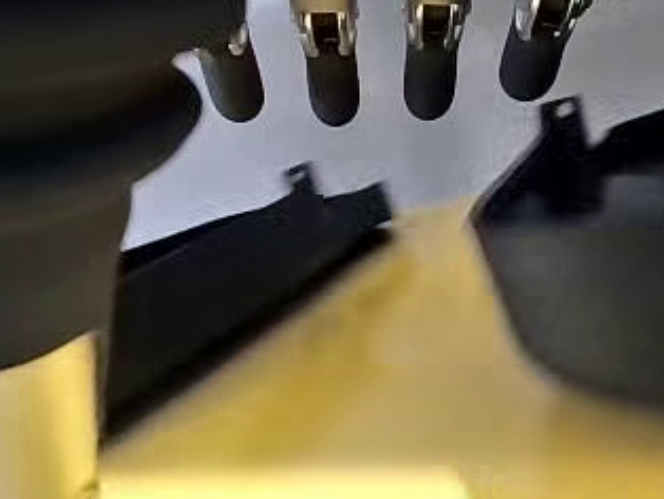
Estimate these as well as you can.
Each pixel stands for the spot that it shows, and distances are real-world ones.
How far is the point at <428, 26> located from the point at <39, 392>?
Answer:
Measured in 3D, the distance from the point at <428, 26> to the point at <39, 392> is 13.3 cm.
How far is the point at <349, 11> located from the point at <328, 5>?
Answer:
Measured in 3D, the distance from the point at <349, 11> to the point at <328, 5> is 0.7 cm.
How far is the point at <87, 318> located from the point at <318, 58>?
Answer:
Measured in 3D, the distance from the point at <87, 318> to the point at <318, 58> is 12.0 cm.
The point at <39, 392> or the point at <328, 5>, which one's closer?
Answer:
Between the point at <328, 5> and the point at <39, 392>, the one that comes first in depth is the point at <39, 392>.
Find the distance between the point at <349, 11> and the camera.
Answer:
The distance from the camera to the point at <349, 11> is 17.1 cm.
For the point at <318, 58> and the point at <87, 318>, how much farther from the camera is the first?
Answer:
Subtracting the depth of the point at <87, 318> from that of the point at <318, 58> gives 10.0 cm.
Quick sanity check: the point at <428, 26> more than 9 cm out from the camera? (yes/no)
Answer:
yes
